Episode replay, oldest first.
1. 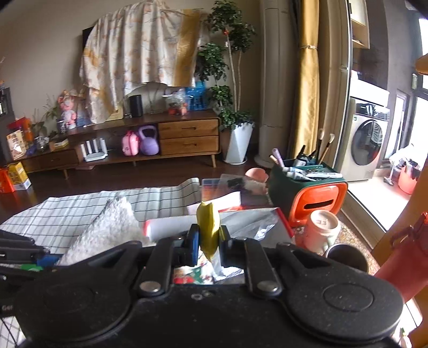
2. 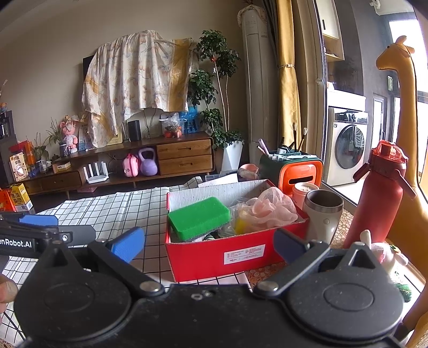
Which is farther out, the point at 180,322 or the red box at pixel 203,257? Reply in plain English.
The red box at pixel 203,257, I'd say.

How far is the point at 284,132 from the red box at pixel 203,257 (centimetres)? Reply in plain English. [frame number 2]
It comes to 146.4 centimeters.

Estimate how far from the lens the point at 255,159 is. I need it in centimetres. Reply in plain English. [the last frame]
That's 188.8 centimeters.

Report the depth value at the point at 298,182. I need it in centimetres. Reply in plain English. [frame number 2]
Its depth is about 57.0 centimeters.

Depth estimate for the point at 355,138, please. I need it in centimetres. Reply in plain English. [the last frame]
Roughly 159.7 centimeters from the viewpoint.

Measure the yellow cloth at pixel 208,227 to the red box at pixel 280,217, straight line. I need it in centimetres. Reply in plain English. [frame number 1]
That's roughly 28.0 centimeters.

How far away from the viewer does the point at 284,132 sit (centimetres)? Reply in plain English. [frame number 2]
Maybe 153.4 centimeters.

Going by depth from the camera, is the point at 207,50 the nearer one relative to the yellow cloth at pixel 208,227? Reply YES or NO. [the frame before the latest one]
NO

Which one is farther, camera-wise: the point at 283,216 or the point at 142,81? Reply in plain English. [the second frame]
It's the point at 142,81.

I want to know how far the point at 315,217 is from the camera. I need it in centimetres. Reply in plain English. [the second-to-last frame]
Depth: 39.9 centimeters.

